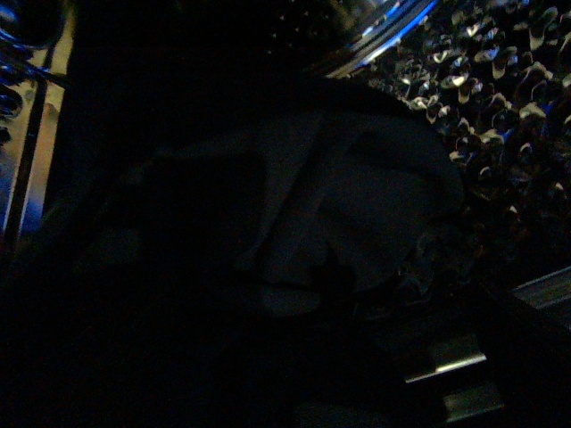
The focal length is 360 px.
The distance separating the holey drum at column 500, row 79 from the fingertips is 28.4 cm.
